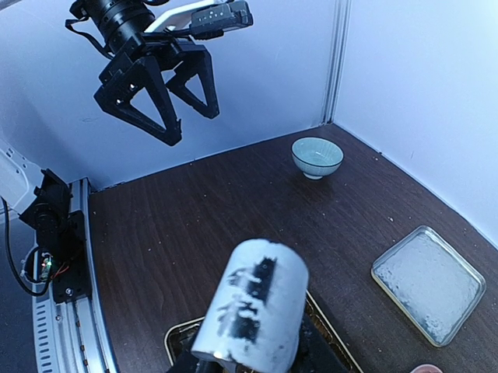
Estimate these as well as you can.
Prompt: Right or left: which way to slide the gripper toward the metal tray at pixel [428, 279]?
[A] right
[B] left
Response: [A] right

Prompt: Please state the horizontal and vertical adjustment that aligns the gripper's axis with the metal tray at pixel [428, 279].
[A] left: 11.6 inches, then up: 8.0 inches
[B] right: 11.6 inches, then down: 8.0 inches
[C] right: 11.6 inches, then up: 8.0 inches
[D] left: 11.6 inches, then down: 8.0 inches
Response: [B] right: 11.6 inches, then down: 8.0 inches

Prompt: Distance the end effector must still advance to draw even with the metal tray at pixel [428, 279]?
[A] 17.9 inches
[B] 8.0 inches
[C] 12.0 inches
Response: [B] 8.0 inches

